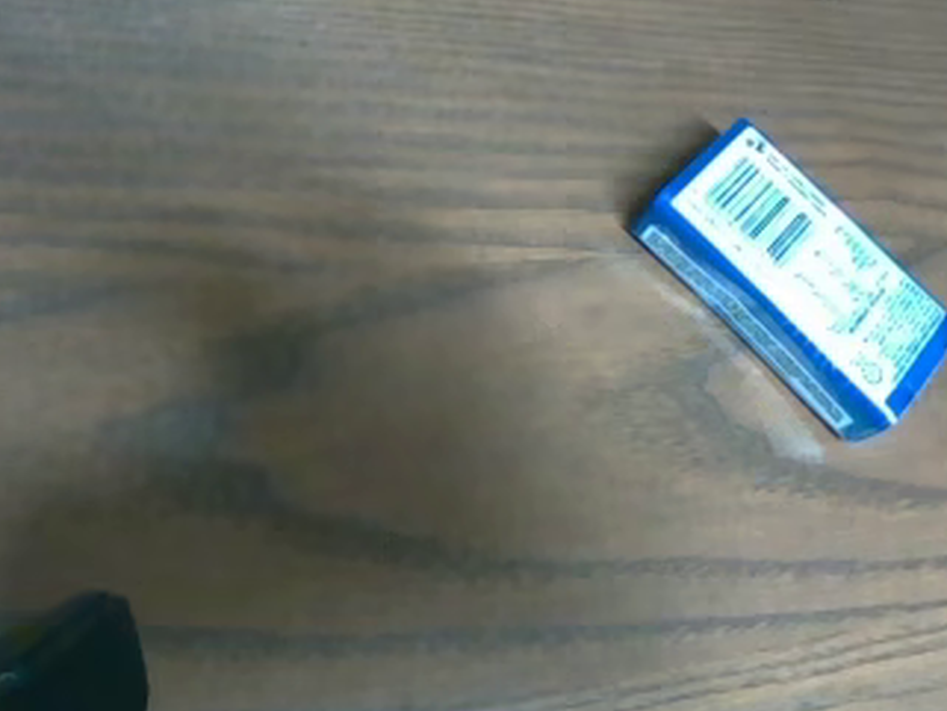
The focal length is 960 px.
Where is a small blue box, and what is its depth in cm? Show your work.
Location: (824, 305)
Opposite edges: (684, 170), (915, 394)
Span in the image = sqrt((915 - 684)^2 + (394 - 170)^2) = 322 px
True span: about 7.5 cm
Distance = focal length * true span / span in the image = 960 * 7.5 / 322 = 22.4 cm
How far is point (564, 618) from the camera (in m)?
0.201
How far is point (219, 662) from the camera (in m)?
0.178
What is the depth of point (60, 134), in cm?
20.5
